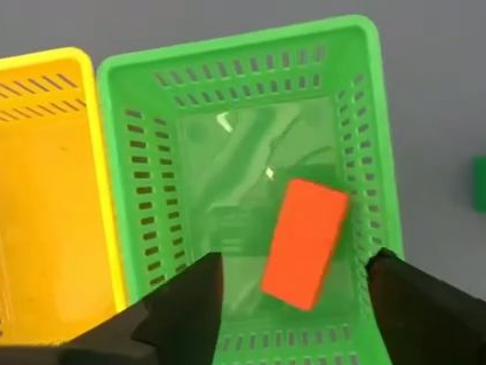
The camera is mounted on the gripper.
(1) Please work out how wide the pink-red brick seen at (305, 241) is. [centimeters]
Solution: 3.1
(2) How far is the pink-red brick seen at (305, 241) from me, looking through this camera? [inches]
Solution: 7.4
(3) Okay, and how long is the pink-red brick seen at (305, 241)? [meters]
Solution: 0.063
